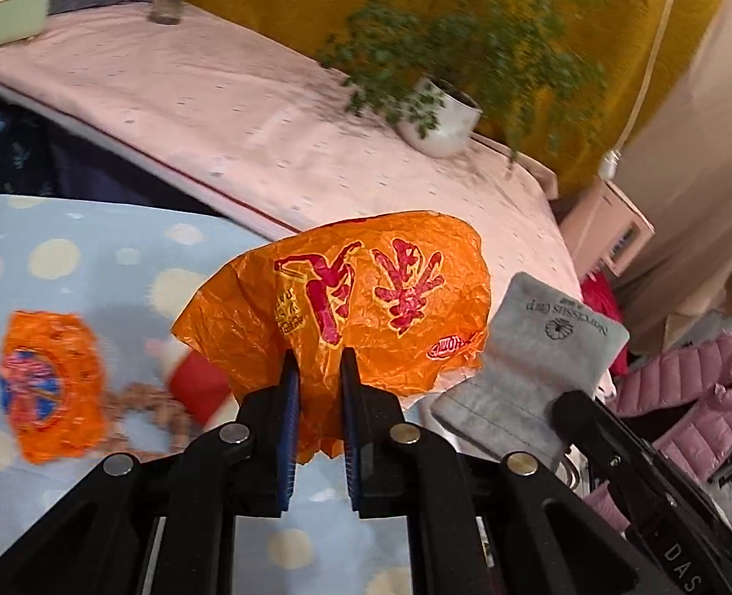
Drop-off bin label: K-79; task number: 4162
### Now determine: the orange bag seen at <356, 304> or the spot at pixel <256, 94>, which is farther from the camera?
The spot at pixel <256, 94>.

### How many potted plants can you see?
One

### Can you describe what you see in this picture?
Black gripper jaws hold a crinkled orange plastic wrapper with red markings over a light blue spotted surface, with a grey pouch, another orange wrapper, a potted plant on a pink cloth and a puffy pink item around it.

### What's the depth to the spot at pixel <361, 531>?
About 27.1 centimetres.

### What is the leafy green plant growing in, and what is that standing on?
A white pot on the pink-covered surface

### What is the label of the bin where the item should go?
The item should go in the bin labelled K-79.

